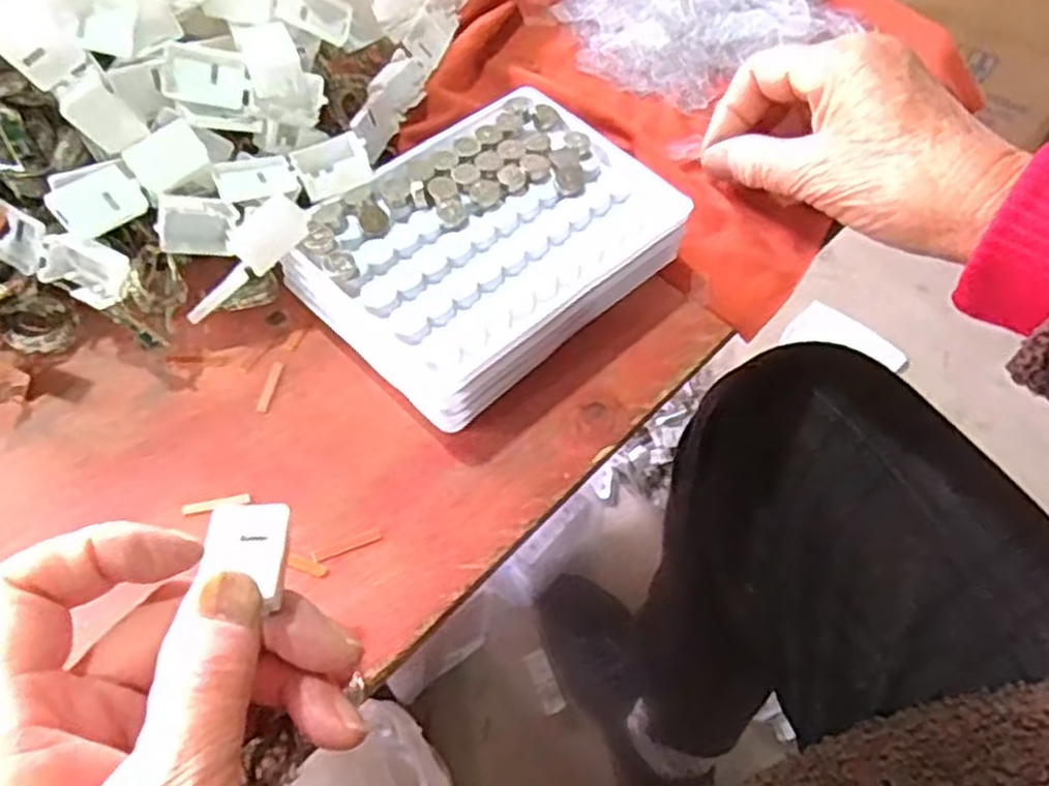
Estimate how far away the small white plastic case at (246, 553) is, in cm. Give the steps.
Edge pixels: (264, 503), (264, 613)
Real size: about 2.8 cm
Size in the image = 613 - 503 = 110 px
Focal length: about 810 px
Distance from the camera = focal length * real size / size in the image = 810 * 2.8 / 110 = 20.6 cm
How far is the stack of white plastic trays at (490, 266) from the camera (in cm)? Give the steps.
Edge pixels: (354, 348), (613, 143)
Real size: about 12.7 cm
Size in the image = sqrt((613 - 354)^2 + (348 - 143)^2) = 330 px
Distance from the camera = focal length * real size / size in the image = 810 * 12.7 / 330 = 31.2 cm
